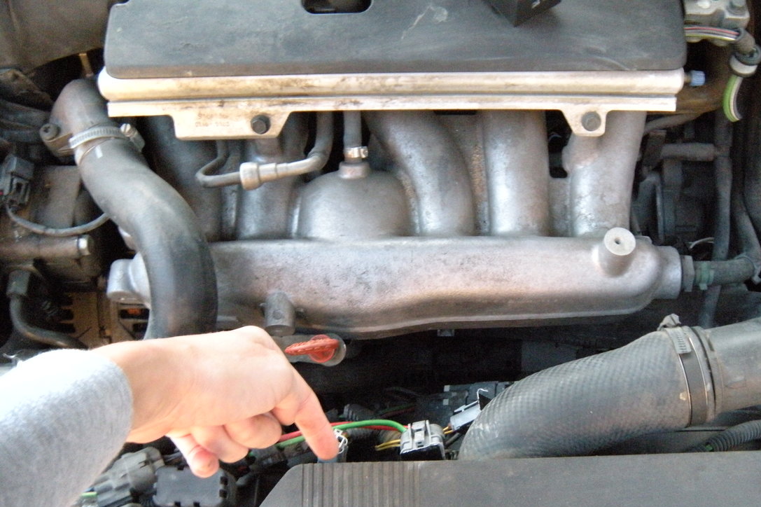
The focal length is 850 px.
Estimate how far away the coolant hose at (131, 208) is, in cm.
65.0
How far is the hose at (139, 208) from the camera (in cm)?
65.0
